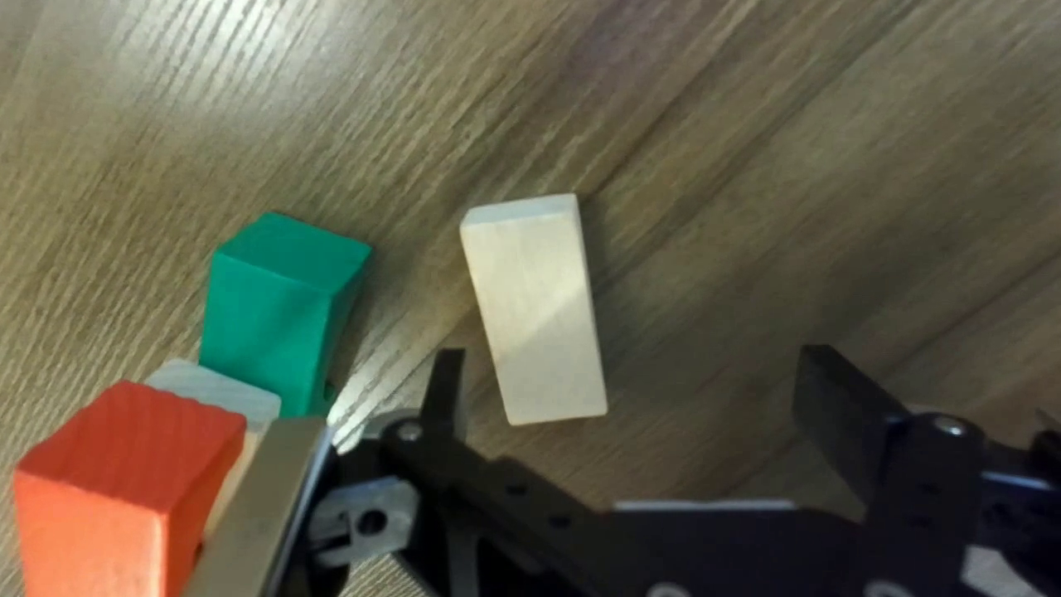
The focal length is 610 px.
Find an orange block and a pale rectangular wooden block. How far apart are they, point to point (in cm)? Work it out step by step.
Orange block: pixel (124, 490), depth ≈ 11.3 cm
Pale rectangular wooden block: pixel (538, 316), depth ≈ 15.3 cm
Offset in the image plane ≈ 8.3 cm
Depth offset = 15.3 - 11.3 = 4.0 cm
Straight-line distance = √(offset in the image plane² + depth offset²) = √(8.3² + 4.0²) = 9.2 cm
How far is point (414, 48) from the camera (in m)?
0.142
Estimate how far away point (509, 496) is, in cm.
9.0
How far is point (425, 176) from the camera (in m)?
0.156
